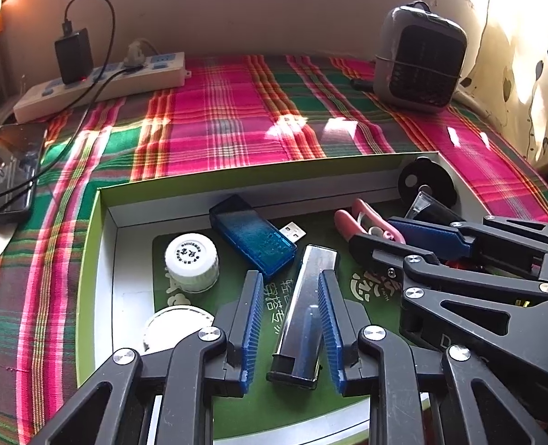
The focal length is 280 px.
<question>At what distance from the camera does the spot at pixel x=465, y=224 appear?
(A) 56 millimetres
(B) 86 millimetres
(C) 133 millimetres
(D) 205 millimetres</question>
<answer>(C)</answer>
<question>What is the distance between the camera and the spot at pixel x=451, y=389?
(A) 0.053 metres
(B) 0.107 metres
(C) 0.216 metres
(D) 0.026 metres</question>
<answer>(A)</answer>
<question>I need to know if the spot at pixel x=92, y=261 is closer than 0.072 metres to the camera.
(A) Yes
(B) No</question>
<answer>(B)</answer>
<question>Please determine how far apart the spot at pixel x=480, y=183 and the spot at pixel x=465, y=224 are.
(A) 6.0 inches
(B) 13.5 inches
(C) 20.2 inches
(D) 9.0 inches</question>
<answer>(A)</answer>
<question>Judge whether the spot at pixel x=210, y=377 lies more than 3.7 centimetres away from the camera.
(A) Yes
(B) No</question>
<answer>(A)</answer>
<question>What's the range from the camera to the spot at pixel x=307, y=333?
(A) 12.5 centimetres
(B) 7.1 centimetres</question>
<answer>(A)</answer>
